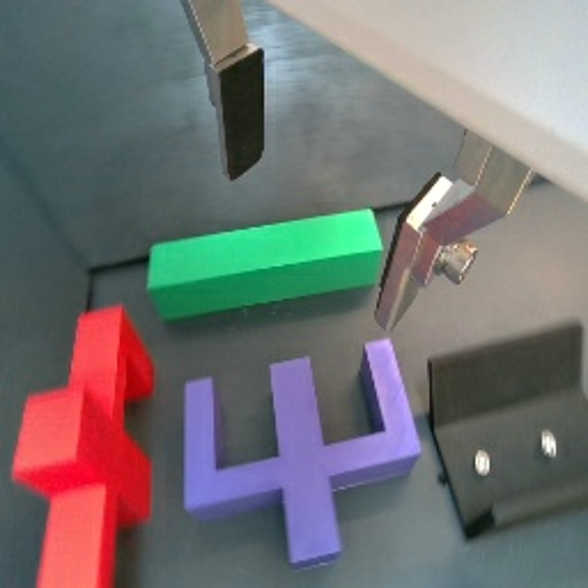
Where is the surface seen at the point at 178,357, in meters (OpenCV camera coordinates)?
(-0.094, 0.039, 0.309)

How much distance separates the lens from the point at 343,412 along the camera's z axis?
11.06 inches

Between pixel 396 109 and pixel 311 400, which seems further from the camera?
pixel 396 109

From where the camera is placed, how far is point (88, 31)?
1.061 ft

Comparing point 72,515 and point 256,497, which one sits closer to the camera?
point 72,515

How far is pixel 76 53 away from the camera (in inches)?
12.79

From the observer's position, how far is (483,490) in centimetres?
24.5

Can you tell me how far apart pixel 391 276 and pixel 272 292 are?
7.94 inches

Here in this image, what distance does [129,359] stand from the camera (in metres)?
0.259

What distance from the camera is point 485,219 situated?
9.5cm

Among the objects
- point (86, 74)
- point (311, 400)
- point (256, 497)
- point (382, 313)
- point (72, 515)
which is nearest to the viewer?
point (382, 313)

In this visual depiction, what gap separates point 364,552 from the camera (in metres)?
0.237

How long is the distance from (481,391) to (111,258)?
336 millimetres

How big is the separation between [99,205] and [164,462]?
19.6cm

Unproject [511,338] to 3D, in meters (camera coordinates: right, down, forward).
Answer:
(0.164, 0.023, 0.262)

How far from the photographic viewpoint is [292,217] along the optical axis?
360 millimetres

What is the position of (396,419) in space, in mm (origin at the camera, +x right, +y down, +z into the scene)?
(75, 63, 246)

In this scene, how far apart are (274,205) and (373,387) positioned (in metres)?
0.168

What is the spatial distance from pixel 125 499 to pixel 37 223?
0.738 feet

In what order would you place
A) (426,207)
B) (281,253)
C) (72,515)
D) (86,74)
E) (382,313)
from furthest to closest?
(86,74) > (281,253) > (72,515) > (382,313) > (426,207)

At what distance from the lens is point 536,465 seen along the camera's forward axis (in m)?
0.250

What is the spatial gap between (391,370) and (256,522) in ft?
0.410

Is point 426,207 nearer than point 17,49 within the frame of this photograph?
Yes
